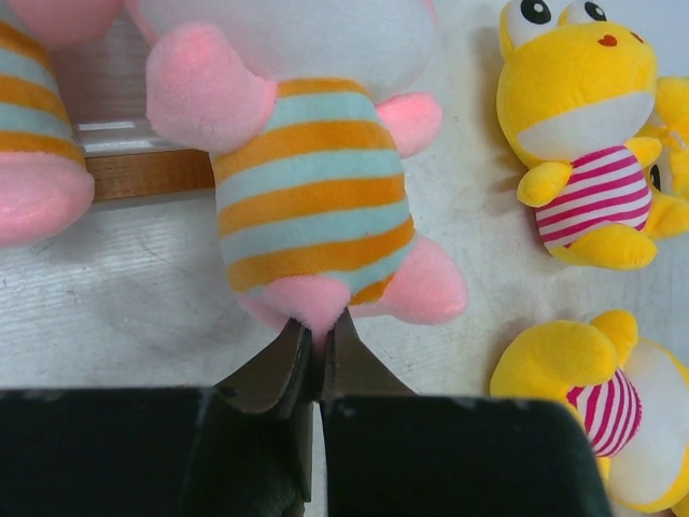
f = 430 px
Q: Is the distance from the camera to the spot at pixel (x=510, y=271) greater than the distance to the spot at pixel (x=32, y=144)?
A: Yes.
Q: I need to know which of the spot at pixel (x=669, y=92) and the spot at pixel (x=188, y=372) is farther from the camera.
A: The spot at pixel (x=669, y=92).
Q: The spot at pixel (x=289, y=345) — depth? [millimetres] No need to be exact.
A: Approx. 102 mm.
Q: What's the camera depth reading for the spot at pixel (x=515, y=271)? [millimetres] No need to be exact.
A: Approx. 331 mm.
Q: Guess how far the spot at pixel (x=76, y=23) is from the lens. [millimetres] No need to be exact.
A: Approx. 138 mm.
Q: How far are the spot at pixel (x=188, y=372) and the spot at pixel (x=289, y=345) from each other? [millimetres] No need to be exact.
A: Approx. 143 mm.
